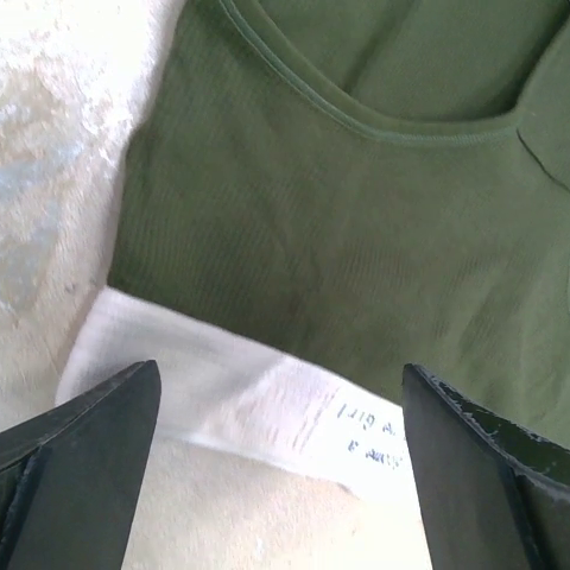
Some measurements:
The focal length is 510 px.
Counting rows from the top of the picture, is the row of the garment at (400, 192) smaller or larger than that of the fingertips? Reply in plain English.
The row number is smaller for the garment at (400, 192).
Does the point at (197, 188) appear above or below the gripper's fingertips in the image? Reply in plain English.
In the image, the point at (197, 188) is above the gripper's fingertips.
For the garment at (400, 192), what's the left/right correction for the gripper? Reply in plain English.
About 4.3 cm to the right.
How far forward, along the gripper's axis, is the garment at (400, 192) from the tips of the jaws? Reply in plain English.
I'd say 7.1 cm.
